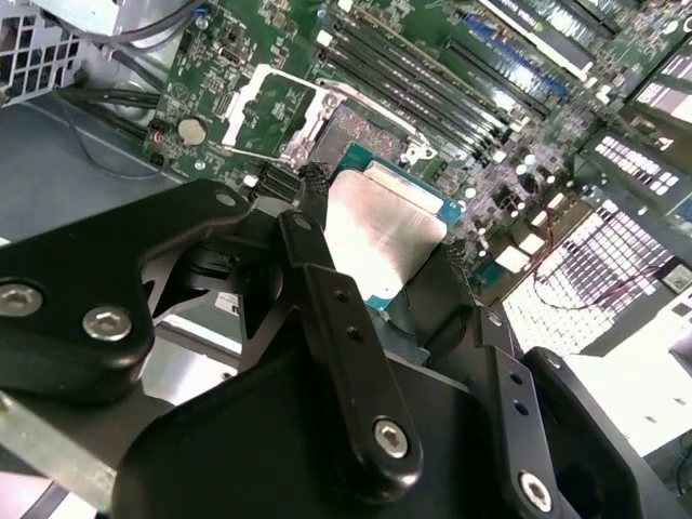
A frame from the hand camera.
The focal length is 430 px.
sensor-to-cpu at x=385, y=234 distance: 0.148 m
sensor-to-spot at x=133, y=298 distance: 0.068 m
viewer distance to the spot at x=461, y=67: 0.292 m
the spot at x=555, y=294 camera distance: 0.417 m
